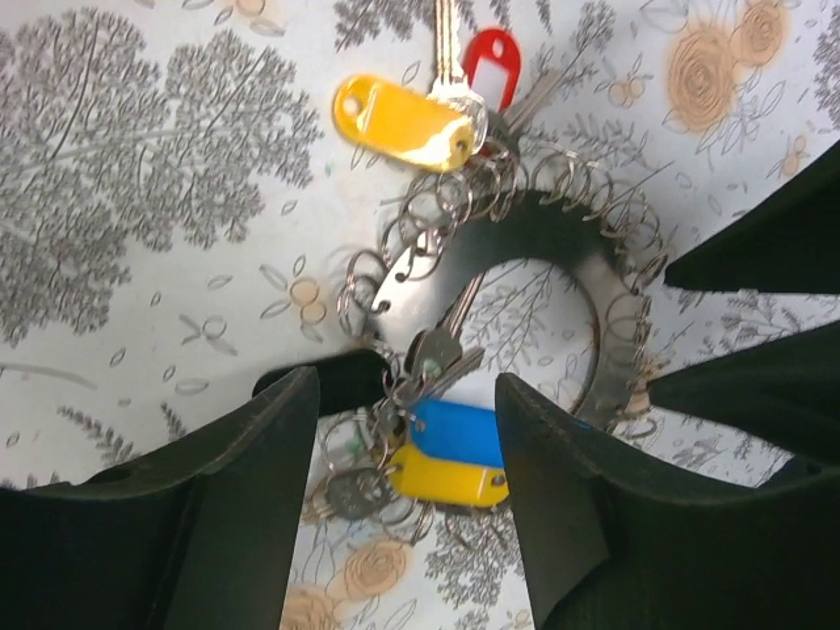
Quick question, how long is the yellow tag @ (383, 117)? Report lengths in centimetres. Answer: 5.0 centimetres
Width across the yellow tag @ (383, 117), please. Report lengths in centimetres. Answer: 2.2 centimetres
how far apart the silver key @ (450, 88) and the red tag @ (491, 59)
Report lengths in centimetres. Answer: 2.0 centimetres
